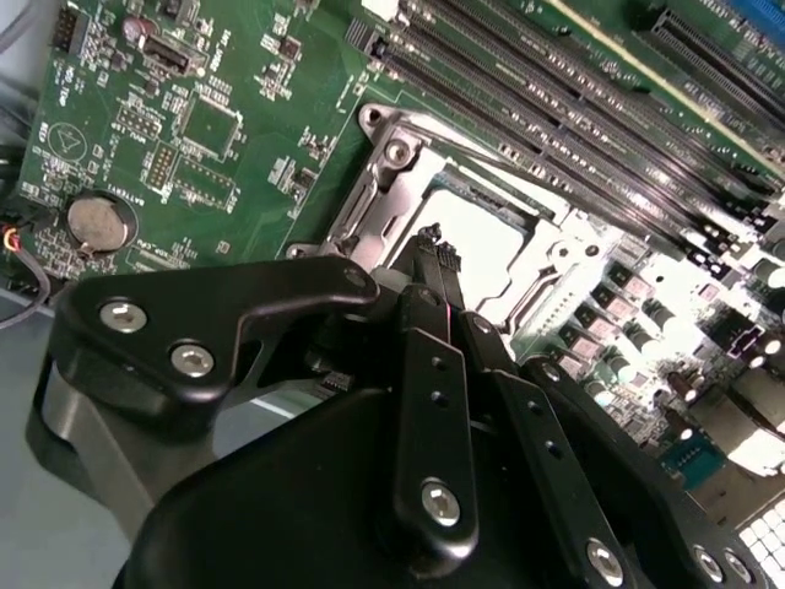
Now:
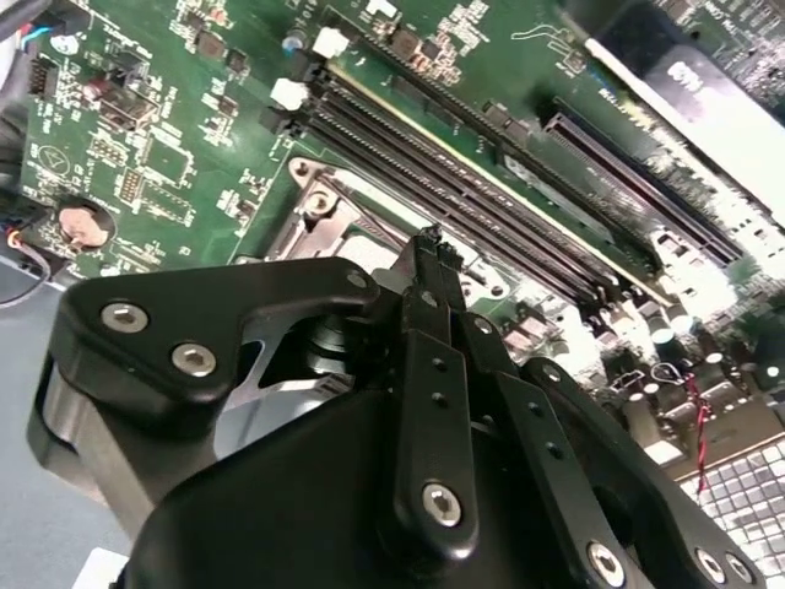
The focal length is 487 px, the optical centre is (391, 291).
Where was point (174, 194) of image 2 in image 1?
[216, 170]
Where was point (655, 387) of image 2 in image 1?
[777, 346]
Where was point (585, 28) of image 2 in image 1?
out of view
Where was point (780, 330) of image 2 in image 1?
out of view
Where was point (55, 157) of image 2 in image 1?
[70, 138]
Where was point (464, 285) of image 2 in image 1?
[561, 241]
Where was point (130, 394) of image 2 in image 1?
on the gripper
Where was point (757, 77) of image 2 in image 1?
out of view
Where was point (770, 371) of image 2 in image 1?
out of view
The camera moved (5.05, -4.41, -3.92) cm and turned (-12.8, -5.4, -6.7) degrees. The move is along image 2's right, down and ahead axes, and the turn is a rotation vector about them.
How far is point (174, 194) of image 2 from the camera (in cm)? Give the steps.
In image 1: (216, 170)
Lens distortion: small
With the camera's turn undone = (216, 170) rotated by (12.8, 5.4, 6.7) degrees = (276, 32)
Disparity in y = 32 - 194 = -162 px
Pixels from centre = 32 - 291 = -259 px
Depth = (focal length * move down - pixels from centre * move ahead) / disparity = (487 * (-4.41) - (-259) * (-3.92)) / (-162) = (-2147.67 - 1015.28) / (-162) = -3162.95 / (-162) = 19.5 cm
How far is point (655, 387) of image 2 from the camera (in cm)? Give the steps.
In image 1: (777, 346)
Lens distortion: small
With the camera's turn undone = (777, 346) rotated by (12.8, 5.4, 6.7) degrees = (849, 288)
Disparity in x = 849 - 655 = 194 px
Pixels from centre = 849 - 391 = 458 px
Depth = (focal length * move right - pixels from centre * move ahead) / disparity = (487 * 5.05 - 458 * (-3.92)) / 194 = (2459.35 - (-1795.36)) / 194 = 4254.71 / 194 = 21.9 cm
